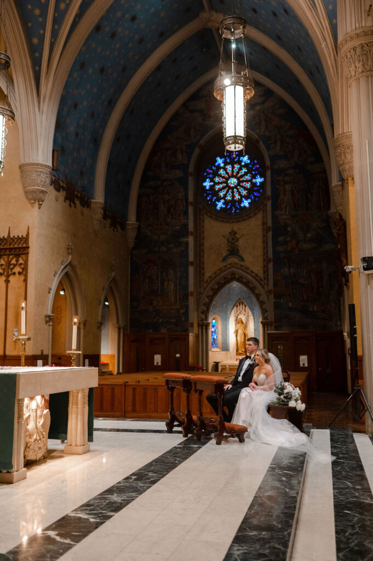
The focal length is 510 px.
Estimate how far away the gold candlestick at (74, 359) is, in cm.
684.6
